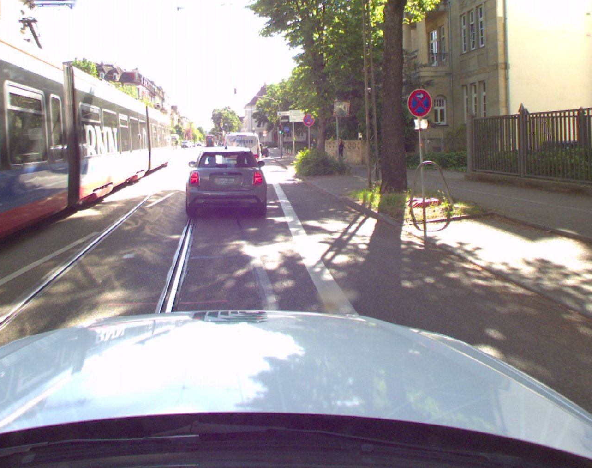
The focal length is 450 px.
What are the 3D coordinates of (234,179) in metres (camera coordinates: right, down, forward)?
(-1.28, -1.07, 8.91)

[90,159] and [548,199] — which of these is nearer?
[90,159]

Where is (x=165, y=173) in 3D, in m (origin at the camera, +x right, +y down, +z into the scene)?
(-6.54, -2.87, 21.41)

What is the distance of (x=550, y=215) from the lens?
8.97 m

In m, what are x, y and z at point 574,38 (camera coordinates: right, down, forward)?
(13.76, -9.77, 23.52)

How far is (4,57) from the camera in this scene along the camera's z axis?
5.48 meters

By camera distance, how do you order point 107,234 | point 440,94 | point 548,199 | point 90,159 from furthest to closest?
point 440,94 → point 548,199 → point 90,159 → point 107,234

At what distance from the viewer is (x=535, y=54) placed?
76.5 ft

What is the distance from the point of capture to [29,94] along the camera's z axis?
20.8ft

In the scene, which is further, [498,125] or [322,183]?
[322,183]

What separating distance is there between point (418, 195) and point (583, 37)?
753 inches

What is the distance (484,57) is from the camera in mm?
24304

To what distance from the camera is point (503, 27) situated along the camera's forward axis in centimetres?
2277

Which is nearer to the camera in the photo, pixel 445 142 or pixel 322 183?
pixel 322 183

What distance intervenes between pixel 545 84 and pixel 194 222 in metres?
21.9

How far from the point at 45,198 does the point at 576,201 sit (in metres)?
10.6

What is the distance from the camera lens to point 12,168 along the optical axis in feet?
19.1

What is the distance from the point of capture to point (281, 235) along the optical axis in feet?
24.6

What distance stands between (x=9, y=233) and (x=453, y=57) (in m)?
26.8

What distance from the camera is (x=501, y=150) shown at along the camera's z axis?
1535 centimetres

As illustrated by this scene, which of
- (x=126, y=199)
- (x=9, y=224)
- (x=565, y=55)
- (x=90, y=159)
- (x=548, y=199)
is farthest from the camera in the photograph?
(x=565, y=55)

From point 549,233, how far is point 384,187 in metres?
4.25

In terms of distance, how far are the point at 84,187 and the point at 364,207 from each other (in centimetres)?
647
